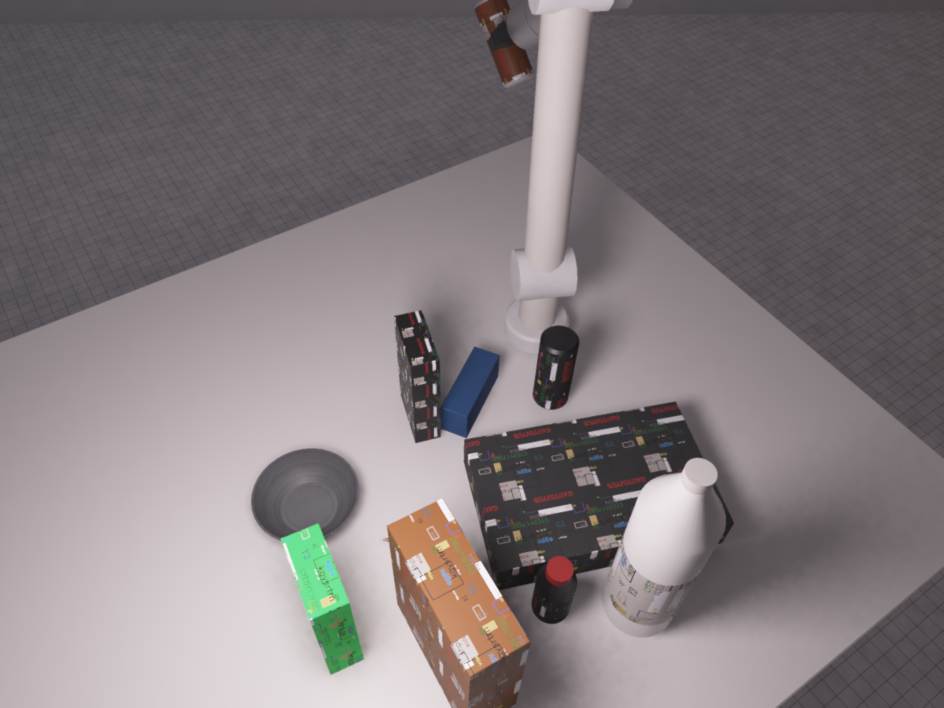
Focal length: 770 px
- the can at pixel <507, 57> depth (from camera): 1221 millimetres
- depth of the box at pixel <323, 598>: 770 millimetres
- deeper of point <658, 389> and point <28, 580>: point <658, 389>
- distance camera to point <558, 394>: 1101 millimetres
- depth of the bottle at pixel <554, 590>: 872 millimetres
